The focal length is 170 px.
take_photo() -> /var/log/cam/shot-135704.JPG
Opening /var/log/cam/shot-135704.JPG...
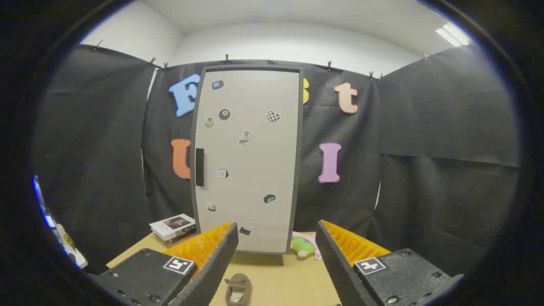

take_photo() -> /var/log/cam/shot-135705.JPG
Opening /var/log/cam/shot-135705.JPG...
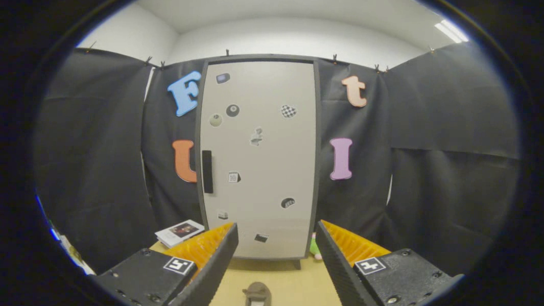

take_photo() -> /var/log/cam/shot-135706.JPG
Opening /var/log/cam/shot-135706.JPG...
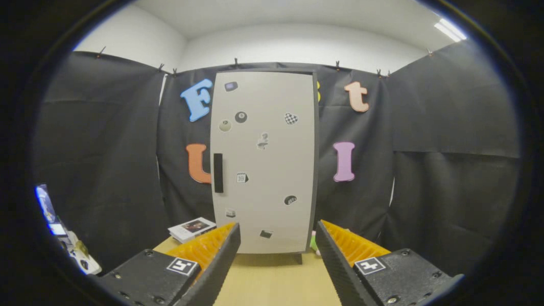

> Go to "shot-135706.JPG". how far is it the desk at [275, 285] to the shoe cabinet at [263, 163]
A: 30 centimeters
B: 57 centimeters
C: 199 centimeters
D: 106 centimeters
B: 57 centimeters
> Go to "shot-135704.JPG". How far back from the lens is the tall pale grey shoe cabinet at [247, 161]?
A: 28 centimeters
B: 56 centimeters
B: 56 centimeters
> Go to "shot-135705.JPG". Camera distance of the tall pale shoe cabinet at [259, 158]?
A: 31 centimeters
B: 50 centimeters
B: 50 centimeters
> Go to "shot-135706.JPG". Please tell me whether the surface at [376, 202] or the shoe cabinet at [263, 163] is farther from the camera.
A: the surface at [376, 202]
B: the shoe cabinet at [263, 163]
A: the surface at [376, 202]
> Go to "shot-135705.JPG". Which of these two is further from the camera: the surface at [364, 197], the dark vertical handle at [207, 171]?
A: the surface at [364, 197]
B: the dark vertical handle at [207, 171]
A: the surface at [364, 197]
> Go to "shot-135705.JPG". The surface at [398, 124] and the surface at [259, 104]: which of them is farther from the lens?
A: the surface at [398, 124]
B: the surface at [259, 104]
A: the surface at [398, 124]
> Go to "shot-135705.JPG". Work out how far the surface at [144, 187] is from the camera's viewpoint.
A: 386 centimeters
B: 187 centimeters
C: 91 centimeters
C: 91 centimeters
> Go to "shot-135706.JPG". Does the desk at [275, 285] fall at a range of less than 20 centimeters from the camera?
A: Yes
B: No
B: No
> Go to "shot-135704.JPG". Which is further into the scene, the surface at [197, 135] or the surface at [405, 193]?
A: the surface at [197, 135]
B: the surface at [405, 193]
B: the surface at [405, 193]
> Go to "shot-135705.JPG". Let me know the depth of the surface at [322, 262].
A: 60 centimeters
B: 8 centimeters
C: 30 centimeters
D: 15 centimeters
A: 60 centimeters
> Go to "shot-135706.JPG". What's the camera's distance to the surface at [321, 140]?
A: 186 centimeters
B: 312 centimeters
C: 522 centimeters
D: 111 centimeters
D: 111 centimeters
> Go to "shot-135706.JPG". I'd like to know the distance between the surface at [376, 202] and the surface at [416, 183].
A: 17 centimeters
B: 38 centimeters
B: 38 centimeters
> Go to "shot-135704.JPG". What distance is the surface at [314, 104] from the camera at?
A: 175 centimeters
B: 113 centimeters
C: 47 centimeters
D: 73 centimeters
B: 113 centimeters
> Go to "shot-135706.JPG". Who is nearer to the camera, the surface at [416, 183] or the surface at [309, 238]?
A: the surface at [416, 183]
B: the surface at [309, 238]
B: the surface at [309, 238]
